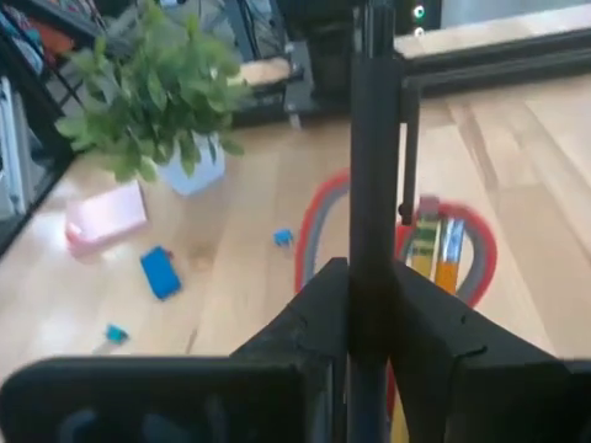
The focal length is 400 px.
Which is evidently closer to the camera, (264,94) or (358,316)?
(358,316)

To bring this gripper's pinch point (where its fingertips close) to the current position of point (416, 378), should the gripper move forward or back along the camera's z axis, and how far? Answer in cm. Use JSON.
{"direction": "back", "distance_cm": 3.4}

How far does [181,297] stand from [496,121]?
0.347m

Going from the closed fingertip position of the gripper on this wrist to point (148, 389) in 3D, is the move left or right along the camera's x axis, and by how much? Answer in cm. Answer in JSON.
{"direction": "left", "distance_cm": 3.2}

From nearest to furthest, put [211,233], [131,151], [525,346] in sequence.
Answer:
[525,346] → [131,151] → [211,233]

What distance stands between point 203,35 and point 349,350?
0.331 m

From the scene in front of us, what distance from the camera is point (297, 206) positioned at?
374 mm

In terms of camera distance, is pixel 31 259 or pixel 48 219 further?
pixel 48 219

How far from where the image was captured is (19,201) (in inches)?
18.76

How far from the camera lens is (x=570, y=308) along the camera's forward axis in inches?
9.55

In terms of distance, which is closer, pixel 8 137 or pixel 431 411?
pixel 431 411

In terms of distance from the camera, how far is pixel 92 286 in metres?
0.362

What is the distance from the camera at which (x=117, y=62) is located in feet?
1.163

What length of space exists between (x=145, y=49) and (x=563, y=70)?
0.428m

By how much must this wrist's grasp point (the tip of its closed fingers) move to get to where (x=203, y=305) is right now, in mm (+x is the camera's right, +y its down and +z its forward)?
(-89, 47, 210)

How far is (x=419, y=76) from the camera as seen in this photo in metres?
0.463

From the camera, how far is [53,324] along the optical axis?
341mm

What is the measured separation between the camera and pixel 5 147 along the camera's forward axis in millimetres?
480

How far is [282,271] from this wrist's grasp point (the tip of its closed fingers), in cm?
21.9

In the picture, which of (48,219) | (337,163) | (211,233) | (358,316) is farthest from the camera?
(48,219)

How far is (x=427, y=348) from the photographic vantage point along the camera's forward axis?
67mm

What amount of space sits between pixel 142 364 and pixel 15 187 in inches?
21.17

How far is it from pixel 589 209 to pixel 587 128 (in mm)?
113

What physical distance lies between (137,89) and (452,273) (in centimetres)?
29.9

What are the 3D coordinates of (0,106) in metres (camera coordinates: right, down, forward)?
(-0.335, -0.131, 0.480)

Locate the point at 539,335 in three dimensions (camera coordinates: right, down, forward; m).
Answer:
(0.151, 0.071, 0.236)

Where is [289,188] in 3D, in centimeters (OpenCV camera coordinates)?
(-0.4, -3.2, 39.7)
